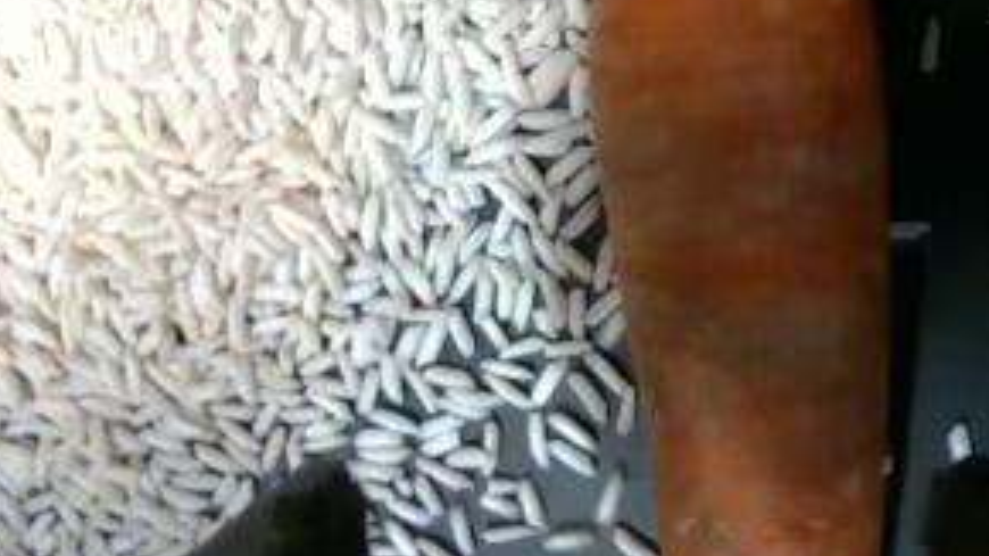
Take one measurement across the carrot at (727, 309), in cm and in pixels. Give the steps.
Real size ~ 2.4 cm
Edges: (629, 318), (884, 297)
Size in the image = sqrt((884 - 629)**2 + (318 - 297)**2) = 256 px
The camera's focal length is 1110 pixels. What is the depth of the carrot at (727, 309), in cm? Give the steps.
Depth = focal length * real size / size in the image = 1110 * 2.4 / 256 = 10.4 cm
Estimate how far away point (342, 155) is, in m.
0.129
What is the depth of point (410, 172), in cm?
12.8
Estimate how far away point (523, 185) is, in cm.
12.6
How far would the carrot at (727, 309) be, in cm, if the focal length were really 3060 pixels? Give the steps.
Depth = focal length * real size / size in the image = 3060 * 2.4 / 256 = 28.7 cm
